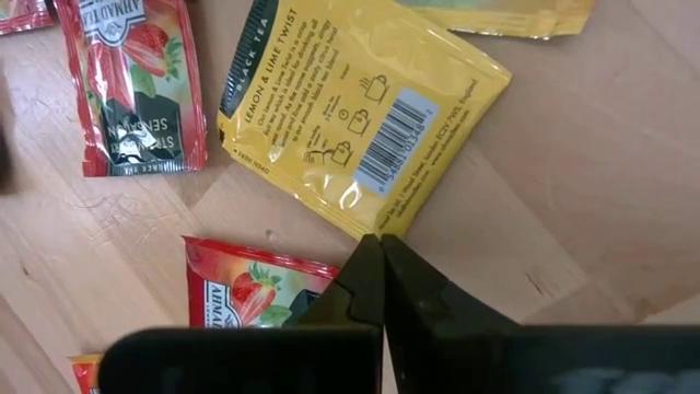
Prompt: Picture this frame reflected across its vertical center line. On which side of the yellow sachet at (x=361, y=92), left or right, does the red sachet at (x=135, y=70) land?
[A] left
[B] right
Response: B

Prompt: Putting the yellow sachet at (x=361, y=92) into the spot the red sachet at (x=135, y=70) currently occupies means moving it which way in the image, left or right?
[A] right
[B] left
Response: B

